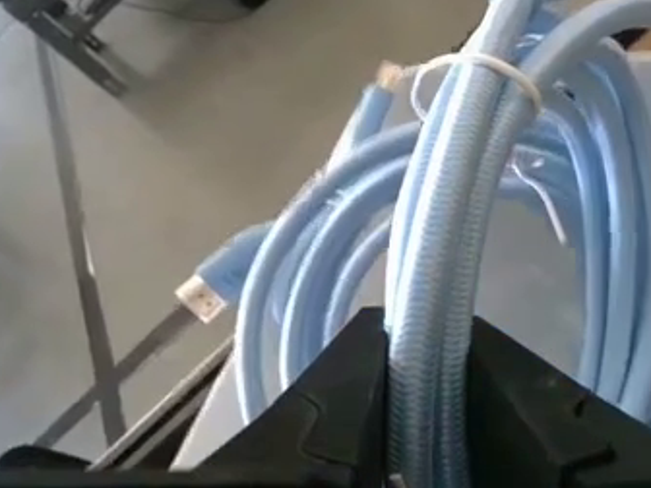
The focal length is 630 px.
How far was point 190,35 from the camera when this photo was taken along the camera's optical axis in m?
2.74

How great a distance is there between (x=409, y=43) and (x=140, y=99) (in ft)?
4.34

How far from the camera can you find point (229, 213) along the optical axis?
1.96m

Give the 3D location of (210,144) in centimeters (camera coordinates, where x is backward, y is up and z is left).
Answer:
(-222.8, 35.1, 40.1)

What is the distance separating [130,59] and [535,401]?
314.5cm

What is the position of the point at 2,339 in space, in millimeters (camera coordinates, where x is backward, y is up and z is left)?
(-2369, -350, 1177)

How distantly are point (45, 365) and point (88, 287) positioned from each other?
0.28 meters

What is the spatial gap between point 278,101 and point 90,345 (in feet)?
3.27

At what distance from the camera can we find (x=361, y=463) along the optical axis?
6.2cm

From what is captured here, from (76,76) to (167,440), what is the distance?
10.715 ft

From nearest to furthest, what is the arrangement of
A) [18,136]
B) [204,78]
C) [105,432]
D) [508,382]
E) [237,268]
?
[508,382] < [237,268] < [105,432] < [204,78] < [18,136]

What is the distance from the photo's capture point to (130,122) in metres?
2.65

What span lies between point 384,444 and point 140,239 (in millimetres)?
2188

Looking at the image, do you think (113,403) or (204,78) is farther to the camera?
(204,78)

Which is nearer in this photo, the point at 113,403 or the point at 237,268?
the point at 237,268

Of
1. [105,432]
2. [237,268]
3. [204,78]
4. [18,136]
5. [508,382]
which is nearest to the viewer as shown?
[508,382]

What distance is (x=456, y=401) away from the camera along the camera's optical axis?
0.09 m

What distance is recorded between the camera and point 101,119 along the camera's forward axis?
2.84 m

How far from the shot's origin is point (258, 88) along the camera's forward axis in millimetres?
2233

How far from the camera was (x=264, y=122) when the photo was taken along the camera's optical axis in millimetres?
2114

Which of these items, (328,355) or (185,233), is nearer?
(328,355)

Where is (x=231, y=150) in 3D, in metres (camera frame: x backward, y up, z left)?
(-2.137, 0.318, 0.313)

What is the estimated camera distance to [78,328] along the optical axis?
6.979 feet
